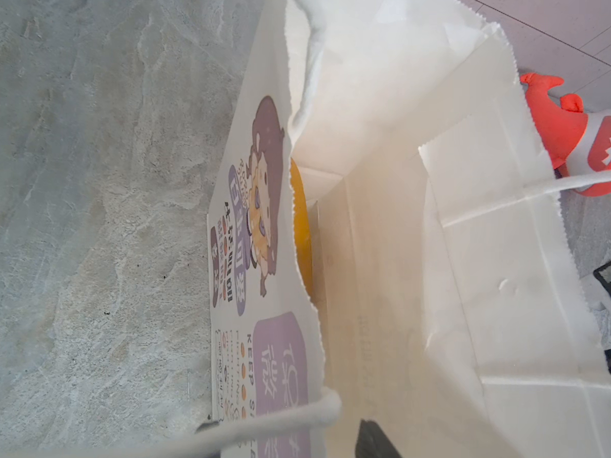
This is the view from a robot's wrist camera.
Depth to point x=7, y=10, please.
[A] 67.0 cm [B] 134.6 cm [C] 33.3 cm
C

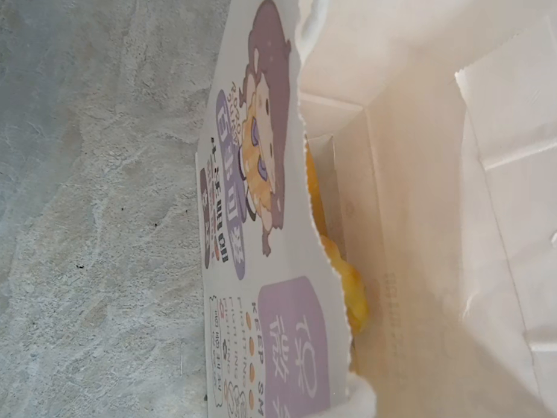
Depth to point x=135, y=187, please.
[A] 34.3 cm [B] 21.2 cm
A

